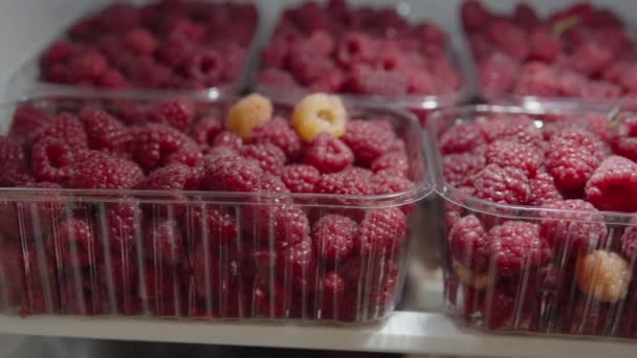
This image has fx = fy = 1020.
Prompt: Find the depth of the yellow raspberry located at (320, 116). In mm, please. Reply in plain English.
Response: Its depth is about 378 millimetres.

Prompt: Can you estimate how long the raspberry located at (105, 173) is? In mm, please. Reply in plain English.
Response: Maybe 23 millimetres.

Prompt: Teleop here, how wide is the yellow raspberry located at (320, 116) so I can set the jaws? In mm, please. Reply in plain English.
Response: Around 20 millimetres, I'd say.

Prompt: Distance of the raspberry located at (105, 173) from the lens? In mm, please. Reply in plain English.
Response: About 324 millimetres.

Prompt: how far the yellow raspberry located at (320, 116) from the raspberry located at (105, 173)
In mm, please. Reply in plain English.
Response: Around 89 millimetres, point to point.

